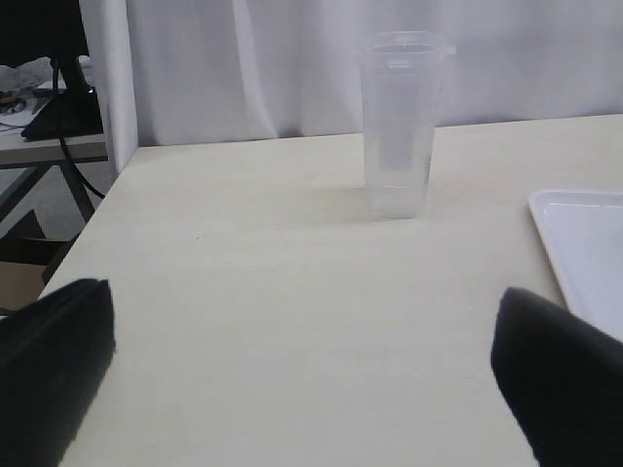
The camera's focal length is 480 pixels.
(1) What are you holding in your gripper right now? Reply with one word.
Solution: Nothing
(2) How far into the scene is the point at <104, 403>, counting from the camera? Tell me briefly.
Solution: Around 323mm.
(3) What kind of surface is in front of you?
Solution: A pale tabletop
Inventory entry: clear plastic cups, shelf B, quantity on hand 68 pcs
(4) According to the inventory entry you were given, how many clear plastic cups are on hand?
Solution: There are 68 clear plastic cups on hand.
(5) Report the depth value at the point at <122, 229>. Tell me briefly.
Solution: About 504mm from the camera.
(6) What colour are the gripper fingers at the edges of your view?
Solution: The gripper fingers are black.
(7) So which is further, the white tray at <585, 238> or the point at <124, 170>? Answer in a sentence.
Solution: The point at <124, 170>, it's more distant.
